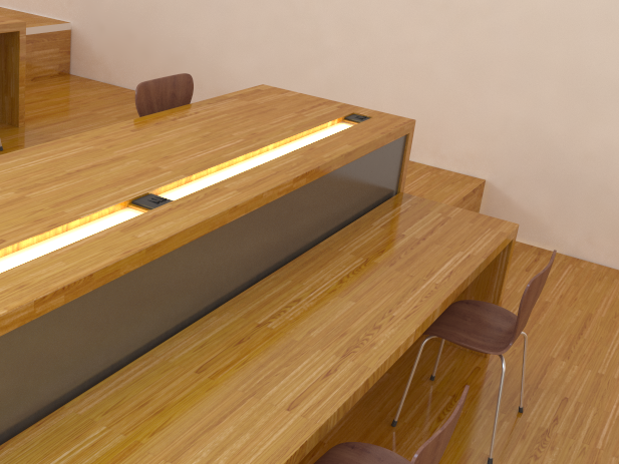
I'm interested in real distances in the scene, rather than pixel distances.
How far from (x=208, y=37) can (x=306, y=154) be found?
2945 mm

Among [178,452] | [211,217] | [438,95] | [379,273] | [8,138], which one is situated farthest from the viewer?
[438,95]

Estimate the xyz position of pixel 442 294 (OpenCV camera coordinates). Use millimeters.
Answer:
(433, 202, 2924)

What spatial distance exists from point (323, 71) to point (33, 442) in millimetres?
3913

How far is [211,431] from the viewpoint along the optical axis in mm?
2050

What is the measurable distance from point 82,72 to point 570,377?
4161 mm

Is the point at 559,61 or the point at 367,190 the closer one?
the point at 367,190

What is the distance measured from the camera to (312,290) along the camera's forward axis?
9.27 feet

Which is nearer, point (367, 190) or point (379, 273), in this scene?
point (379, 273)

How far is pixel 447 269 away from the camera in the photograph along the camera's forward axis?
3127 mm

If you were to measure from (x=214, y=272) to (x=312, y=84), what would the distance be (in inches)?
124

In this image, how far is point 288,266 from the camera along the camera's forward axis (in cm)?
298

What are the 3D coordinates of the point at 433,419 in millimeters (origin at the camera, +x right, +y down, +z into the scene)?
(460, 695, 3341)

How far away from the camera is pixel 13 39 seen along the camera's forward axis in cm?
487

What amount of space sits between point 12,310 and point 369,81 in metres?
3.83

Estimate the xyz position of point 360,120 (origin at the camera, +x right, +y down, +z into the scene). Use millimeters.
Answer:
(211, -461, 3686)

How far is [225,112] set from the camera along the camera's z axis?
11.5 ft

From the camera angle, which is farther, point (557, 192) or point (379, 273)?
point (557, 192)

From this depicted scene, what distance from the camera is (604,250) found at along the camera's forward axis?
5010 millimetres

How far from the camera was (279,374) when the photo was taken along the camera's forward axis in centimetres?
232

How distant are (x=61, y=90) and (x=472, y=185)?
111 inches

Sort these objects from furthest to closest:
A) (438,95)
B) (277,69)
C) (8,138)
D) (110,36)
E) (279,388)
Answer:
(110,36) → (277,69) → (438,95) → (8,138) → (279,388)

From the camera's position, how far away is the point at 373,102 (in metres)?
5.39
